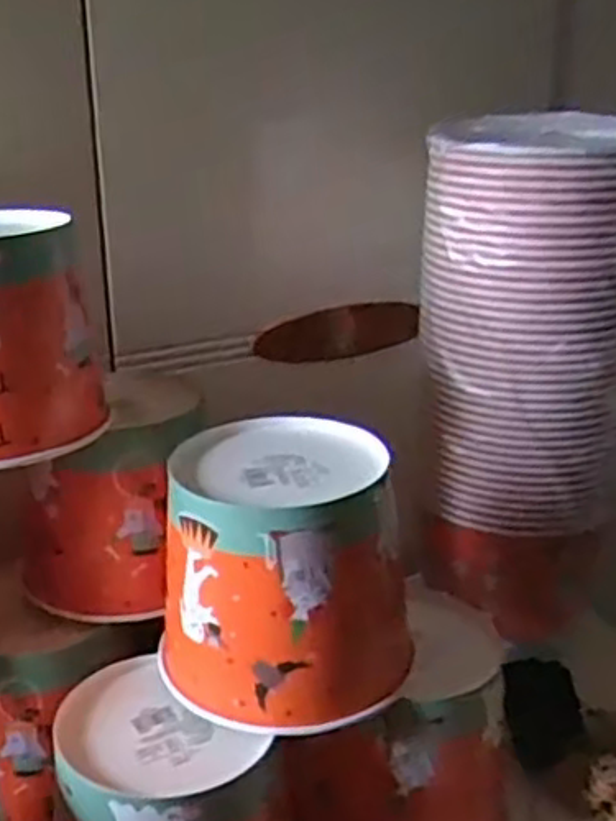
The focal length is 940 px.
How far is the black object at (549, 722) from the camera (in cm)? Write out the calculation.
Edges: (538, 658), (538, 772)
Physical size ≈ 9.0 cm
Size in pixels = 772 − 658 = 114 px
Distance = focal length × physical size / size in pixels = 940 × 9.0 / 114 = 74.2 cm
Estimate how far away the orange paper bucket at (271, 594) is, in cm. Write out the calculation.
Edges: (285, 415), (285, 733)
Physical size ≈ 19.2 cm
Size in pixels = 733 − 415 = 318 px
Distance = focal length × physical size / size in pixels = 940 × 19.2 / 318 = 56.8 cm
